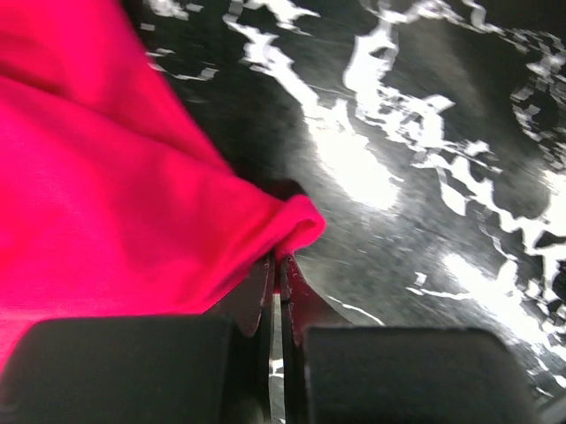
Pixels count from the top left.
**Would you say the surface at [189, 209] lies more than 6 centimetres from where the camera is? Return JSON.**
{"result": true}

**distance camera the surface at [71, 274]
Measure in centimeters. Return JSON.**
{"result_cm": 12.1}

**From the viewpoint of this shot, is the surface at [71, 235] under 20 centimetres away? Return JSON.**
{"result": true}

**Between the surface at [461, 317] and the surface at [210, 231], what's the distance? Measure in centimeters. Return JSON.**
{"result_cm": 13.2}

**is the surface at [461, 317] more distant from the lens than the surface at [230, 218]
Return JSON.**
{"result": true}

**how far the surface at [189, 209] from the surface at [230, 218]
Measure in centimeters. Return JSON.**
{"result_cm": 1.5}

